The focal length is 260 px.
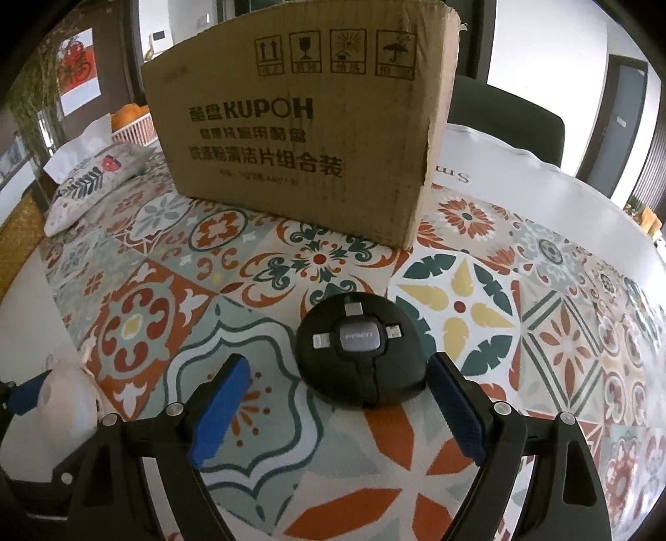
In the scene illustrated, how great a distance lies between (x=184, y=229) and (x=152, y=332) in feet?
0.326

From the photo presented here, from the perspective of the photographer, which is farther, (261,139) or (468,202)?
(468,202)

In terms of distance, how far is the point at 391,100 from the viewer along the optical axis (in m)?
0.091

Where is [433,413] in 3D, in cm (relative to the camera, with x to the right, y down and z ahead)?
(4.5, 5.9, 10.4)

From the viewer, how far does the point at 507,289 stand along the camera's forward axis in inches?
5.83

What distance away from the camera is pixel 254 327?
0.436ft

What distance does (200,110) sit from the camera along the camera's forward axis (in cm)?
12.8

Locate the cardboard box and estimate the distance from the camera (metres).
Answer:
(304, 137), 0.125 metres

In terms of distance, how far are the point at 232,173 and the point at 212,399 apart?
16.0 cm

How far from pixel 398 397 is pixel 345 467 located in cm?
4.0

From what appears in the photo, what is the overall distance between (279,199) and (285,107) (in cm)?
7.2

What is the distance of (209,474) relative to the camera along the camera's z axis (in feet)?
0.274

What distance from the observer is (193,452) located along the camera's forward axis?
0.053m

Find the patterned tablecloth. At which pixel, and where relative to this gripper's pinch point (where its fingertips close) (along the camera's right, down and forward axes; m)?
(233, 266), offset (-0.069, -0.050, 0.031)

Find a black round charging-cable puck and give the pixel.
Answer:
[359, 350]

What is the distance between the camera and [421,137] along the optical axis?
10.1 cm

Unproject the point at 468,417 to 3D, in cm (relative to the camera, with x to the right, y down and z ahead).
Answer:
(4.3, 4.2, 6.8)

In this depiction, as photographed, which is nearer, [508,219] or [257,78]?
[257,78]

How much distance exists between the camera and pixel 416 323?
0.134 metres

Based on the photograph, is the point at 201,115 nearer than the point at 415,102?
No
